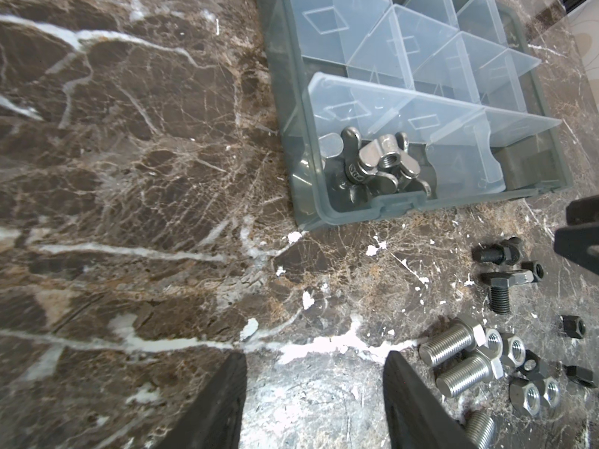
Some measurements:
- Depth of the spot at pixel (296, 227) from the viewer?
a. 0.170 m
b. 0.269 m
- a
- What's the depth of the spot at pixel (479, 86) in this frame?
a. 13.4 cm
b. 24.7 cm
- b
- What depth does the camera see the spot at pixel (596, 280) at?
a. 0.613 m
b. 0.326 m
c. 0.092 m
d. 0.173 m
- b
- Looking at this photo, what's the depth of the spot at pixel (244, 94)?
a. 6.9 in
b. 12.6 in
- a
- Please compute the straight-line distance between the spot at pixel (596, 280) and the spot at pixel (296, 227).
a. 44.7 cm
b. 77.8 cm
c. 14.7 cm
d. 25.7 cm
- a
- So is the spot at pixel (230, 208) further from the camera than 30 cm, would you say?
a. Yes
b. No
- b
